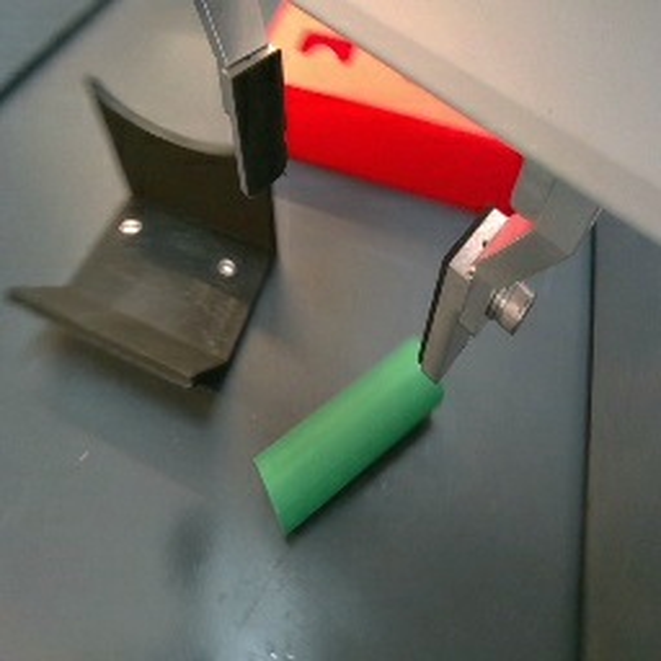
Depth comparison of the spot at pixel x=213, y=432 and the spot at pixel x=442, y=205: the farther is the spot at pixel x=442, y=205.
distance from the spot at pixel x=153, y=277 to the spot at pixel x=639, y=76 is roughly 262 mm
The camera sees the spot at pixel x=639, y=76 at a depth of 52 mm.
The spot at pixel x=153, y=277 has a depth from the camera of 265 mm.
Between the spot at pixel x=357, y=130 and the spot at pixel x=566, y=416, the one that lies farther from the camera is the spot at pixel x=357, y=130.
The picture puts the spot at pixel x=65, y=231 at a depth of 290 mm.
